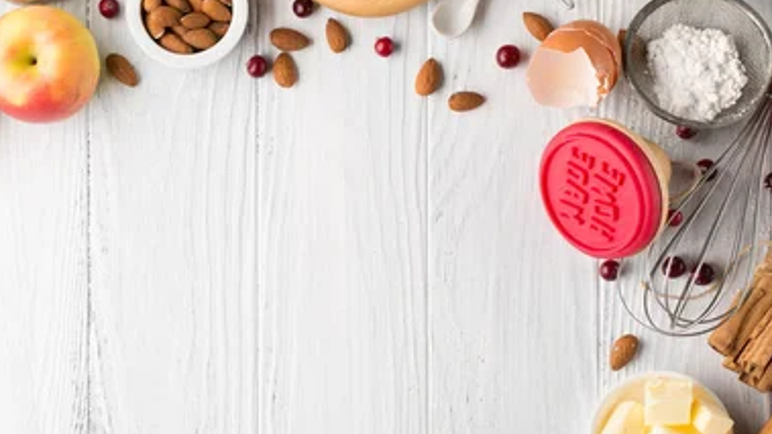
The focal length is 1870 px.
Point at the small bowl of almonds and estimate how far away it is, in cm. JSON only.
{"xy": [188, 9], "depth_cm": 102.3}
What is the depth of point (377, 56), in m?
1.039
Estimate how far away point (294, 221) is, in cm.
104.6
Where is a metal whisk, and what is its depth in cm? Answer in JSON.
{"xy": [734, 182], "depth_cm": 102.7}
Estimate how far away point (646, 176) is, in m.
0.972
